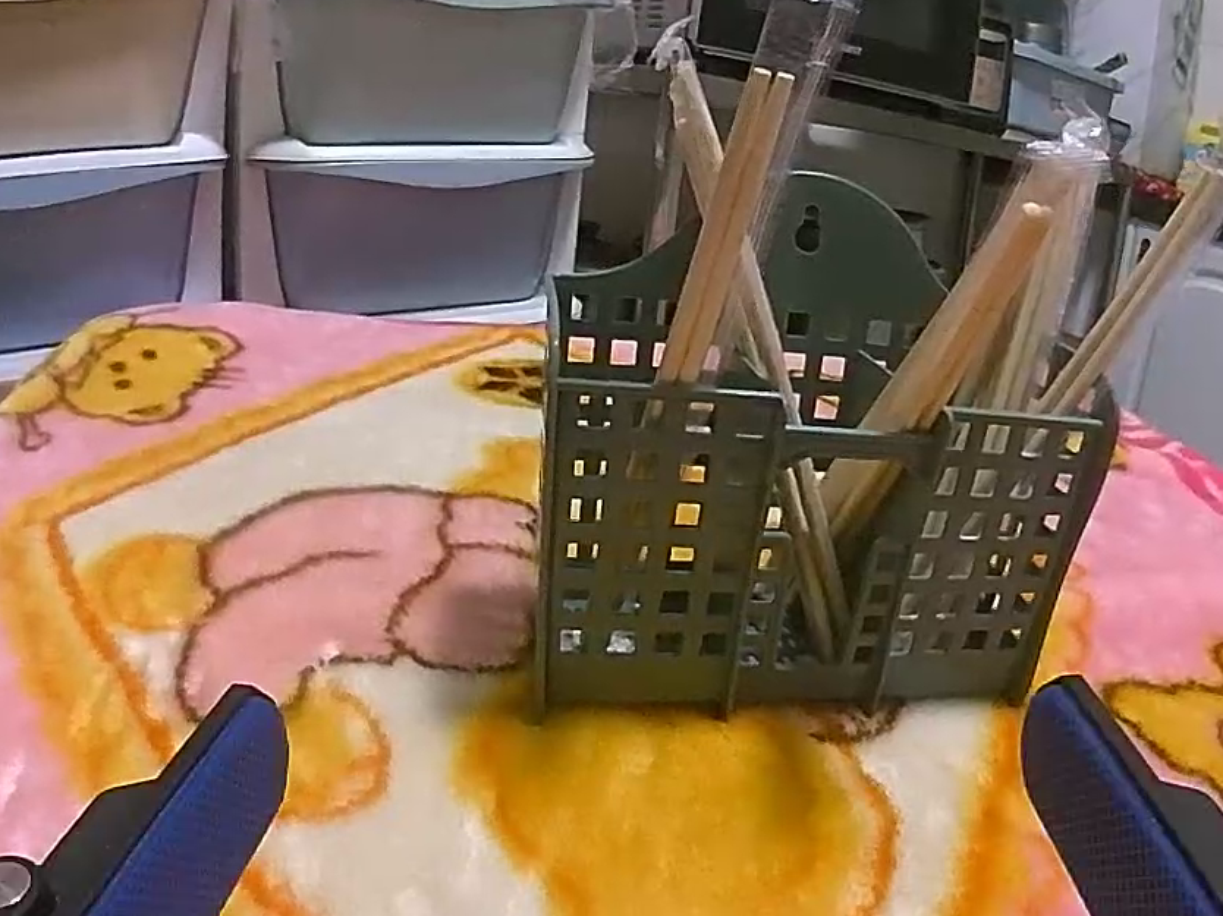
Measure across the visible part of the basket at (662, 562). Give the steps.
Physical span ≈ 17.4 cm
Edges: (822, 701), (830, 178)
Apparent span = √((830 - 822)² + (701 - 178)²) = 523 px
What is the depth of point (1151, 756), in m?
0.263
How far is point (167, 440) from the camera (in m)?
0.419
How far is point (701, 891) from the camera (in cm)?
20.7
